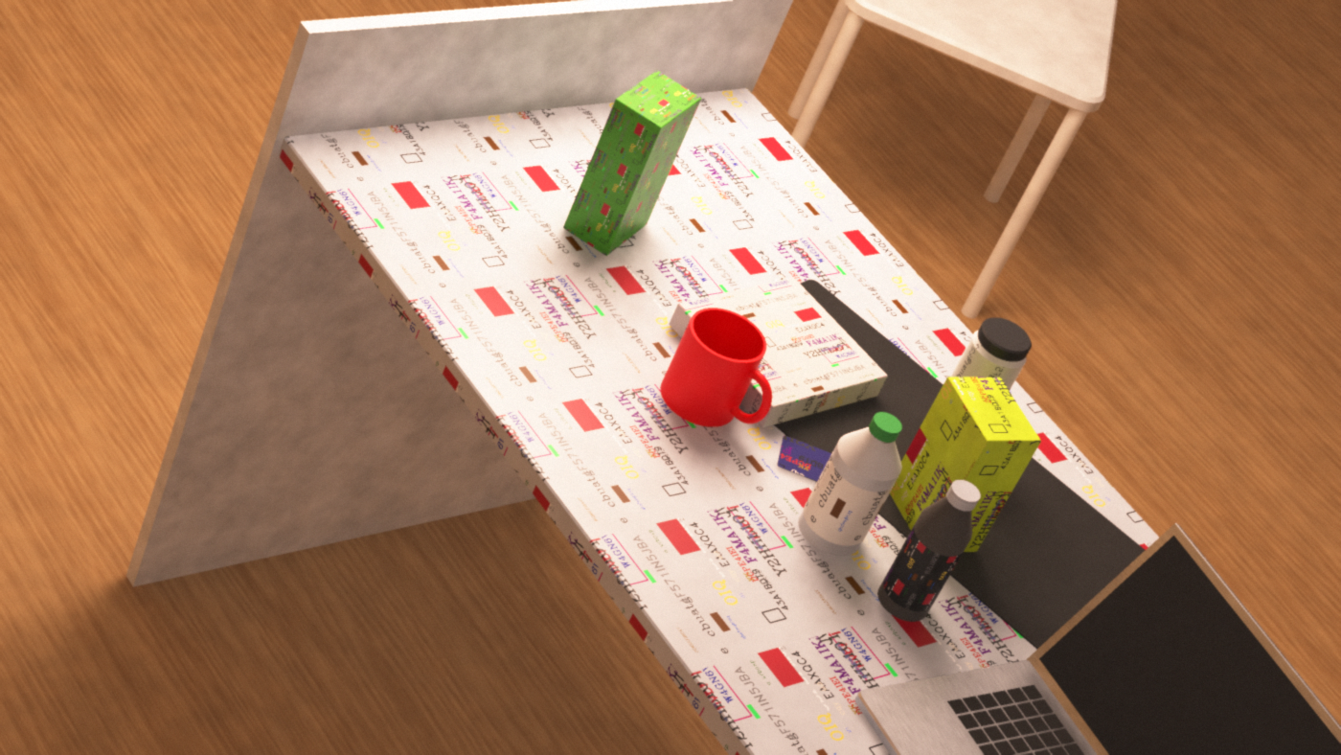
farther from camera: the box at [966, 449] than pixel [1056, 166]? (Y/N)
N
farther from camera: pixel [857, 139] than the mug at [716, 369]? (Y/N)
Y
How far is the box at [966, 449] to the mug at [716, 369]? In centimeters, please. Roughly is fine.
27 cm
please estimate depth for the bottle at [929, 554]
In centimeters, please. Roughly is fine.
257 cm
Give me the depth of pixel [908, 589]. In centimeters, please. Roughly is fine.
260 cm
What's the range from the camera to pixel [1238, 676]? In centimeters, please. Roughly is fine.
249 cm
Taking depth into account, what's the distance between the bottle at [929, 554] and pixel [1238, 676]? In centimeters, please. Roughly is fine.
31 cm
